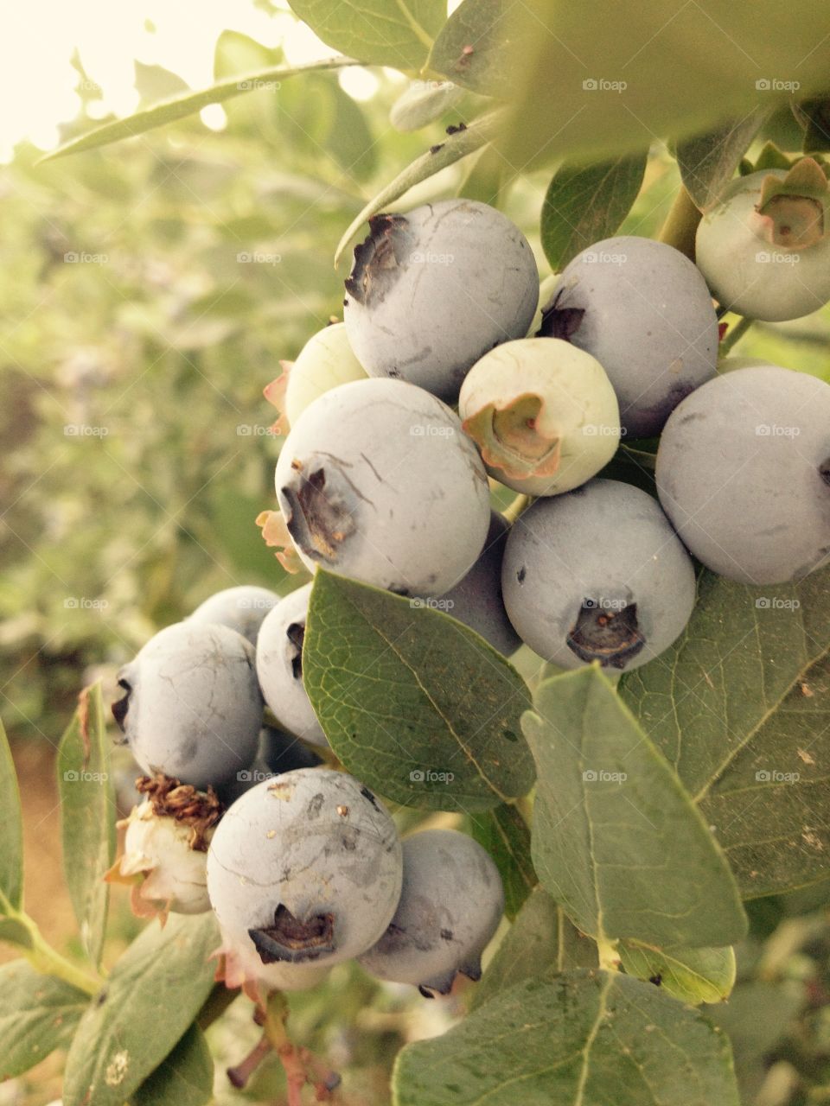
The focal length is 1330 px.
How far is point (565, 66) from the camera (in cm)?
9.6
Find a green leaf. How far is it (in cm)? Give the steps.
Location: (188, 106)
Edge pixels: (40, 159), (347, 58)
Size in the image = √((347 − 40)² + (159 − 58)²) = 323 px
Real size ≈ 2.8 cm
Distance = focal length × real size ÷ size in the image = 1330 × 2.8 ÷ 323 = 11.5 cm
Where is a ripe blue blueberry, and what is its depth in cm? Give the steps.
Location: (384, 488)
Edge pixels: (304, 410), (466, 572)
Size in the image = √((466 − 304)² + (572 − 410)²) = 229 px
Real size ≈ 1.6 cm
Distance = focal length × real size ÷ size in the image = 1330 × 1.6 ÷ 229 = 9.3 cm
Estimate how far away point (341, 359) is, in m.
0.106
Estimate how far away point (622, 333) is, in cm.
9.9
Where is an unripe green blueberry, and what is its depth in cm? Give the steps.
Location: (540, 415)
Edge pixels: (479, 360), (600, 468)
Size in the image = √((600 − 479)² + (468 − 360)²) = 162 px
Real size ≈ 1.1 cm
Distance = focal length × real size ÷ size in the image = 1330 × 1.1 ÷ 162 = 9.0 cm
